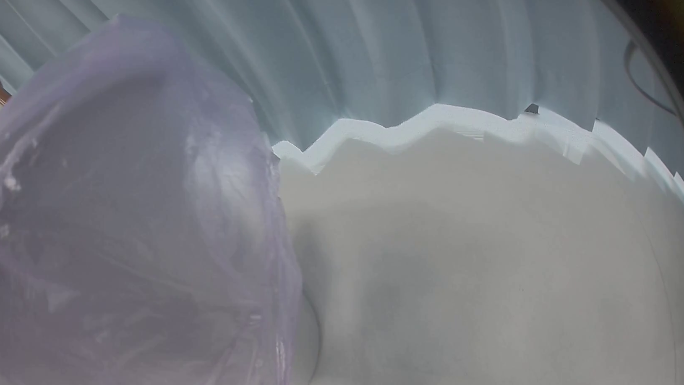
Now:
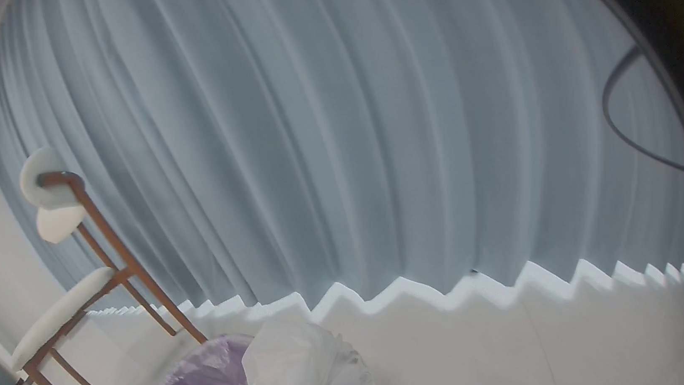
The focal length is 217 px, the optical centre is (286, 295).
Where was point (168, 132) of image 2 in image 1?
out of view
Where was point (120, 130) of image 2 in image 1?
out of view
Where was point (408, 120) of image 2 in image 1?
out of view
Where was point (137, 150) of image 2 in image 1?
out of view
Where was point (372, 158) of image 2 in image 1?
out of view
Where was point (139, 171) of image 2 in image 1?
out of view
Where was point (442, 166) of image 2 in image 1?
out of view
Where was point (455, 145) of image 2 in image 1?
out of view
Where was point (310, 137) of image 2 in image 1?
out of view
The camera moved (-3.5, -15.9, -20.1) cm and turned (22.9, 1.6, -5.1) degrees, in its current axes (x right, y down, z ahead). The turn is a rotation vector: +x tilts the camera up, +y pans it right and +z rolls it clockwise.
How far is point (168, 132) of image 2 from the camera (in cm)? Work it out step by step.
Same point in image 1: out of view, so can't triangulate
Depth: about 43.6 cm
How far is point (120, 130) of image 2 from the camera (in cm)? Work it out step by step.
Same point in image 1: out of view, so can't triangulate
Depth: about 46.9 cm
